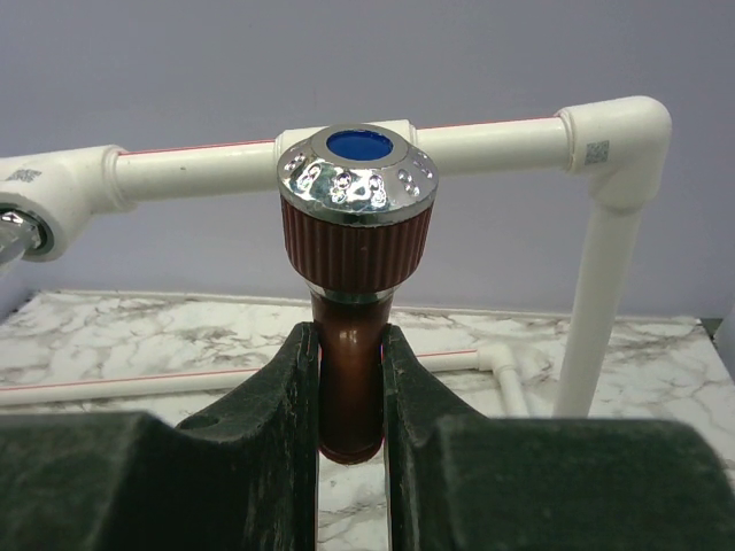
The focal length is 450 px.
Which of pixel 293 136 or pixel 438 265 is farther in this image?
pixel 438 265

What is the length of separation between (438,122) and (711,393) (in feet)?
1.50

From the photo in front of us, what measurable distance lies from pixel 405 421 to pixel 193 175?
0.597 feet

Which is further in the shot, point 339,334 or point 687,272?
point 687,272

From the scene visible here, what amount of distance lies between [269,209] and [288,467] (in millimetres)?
596

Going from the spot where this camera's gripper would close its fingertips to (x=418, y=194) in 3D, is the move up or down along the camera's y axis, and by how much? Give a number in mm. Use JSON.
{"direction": "up", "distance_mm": 38}

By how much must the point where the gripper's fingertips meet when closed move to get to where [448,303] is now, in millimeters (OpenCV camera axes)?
(125, 19, 548)

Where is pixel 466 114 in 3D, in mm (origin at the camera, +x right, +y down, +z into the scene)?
(111, -192, 522)

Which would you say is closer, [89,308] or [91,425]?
[91,425]

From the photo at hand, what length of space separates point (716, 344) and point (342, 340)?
683mm

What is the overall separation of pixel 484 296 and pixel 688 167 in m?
0.30

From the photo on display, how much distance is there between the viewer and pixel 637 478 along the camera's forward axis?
0.101ft

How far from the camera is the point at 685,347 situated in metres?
0.59

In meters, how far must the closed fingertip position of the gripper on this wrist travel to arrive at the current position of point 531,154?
0.13

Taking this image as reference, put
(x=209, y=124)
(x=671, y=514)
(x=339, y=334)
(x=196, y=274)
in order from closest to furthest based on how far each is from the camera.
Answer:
1. (x=671, y=514)
2. (x=339, y=334)
3. (x=209, y=124)
4. (x=196, y=274)

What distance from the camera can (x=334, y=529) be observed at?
44.5cm

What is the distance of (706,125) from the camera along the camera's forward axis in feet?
1.60

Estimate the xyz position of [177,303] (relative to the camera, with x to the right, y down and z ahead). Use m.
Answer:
(-0.332, 0.043, 0.769)

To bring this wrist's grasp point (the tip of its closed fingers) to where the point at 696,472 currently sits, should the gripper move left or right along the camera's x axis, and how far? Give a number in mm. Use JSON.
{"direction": "right", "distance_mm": 28}

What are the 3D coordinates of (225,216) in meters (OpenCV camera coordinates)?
(-0.219, -0.094, 0.678)

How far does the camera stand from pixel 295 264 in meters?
0.11

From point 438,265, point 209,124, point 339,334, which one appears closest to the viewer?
point 339,334

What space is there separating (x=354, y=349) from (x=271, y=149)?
0.418ft

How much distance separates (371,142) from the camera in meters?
0.11

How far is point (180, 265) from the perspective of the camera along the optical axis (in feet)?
2.49

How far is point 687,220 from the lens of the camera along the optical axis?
0.56m

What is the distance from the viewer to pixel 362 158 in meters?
0.11
